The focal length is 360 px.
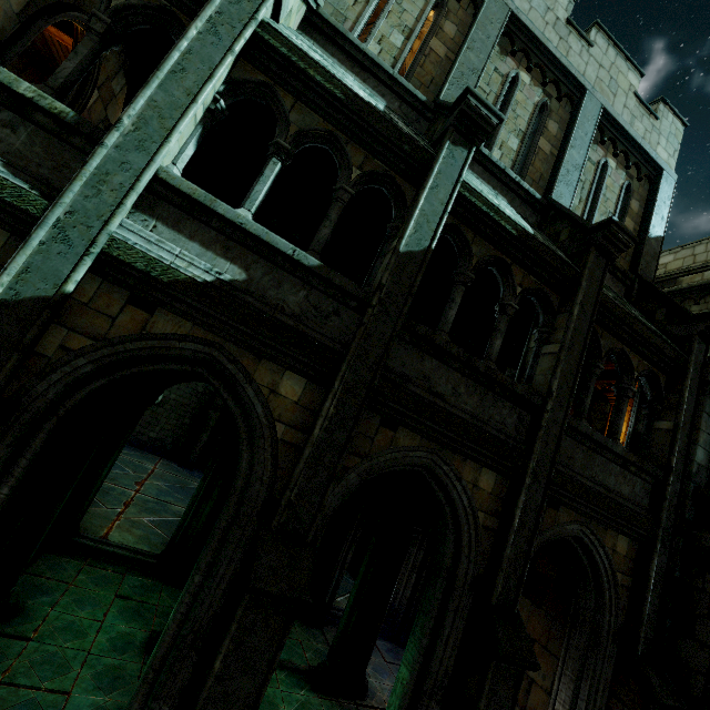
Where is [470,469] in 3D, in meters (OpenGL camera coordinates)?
(1.67, -1.65, -5.11)

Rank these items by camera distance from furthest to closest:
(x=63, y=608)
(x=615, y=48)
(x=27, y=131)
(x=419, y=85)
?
(x=615, y=48), (x=419, y=85), (x=63, y=608), (x=27, y=131)

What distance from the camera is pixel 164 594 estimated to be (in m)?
7.54

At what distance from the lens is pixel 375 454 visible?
4.56 metres

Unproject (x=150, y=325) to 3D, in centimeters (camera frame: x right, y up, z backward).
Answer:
(-216, 31, -375)

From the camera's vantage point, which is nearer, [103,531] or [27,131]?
[27,131]

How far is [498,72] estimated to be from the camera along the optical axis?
25.9ft

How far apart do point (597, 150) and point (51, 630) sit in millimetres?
14725

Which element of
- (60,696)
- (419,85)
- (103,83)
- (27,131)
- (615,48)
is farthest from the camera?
(615,48)

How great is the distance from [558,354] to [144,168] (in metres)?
6.04

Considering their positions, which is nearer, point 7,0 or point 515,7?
point 7,0

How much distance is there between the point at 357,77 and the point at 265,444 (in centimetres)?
663

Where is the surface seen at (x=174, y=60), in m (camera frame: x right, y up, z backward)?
(-1.94, 3.17, -3.82)

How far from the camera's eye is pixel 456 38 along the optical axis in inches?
295

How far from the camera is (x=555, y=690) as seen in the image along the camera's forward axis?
20.0 feet

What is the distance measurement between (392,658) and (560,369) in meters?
8.50

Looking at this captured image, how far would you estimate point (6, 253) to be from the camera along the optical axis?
3.35 m

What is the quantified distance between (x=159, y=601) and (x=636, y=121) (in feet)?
52.8

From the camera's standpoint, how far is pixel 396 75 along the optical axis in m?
6.60

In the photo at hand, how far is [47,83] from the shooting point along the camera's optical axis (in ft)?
12.2

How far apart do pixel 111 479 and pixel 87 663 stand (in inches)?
322

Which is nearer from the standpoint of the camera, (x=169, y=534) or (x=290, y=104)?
(x=290, y=104)

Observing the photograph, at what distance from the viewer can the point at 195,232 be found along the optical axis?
157 inches
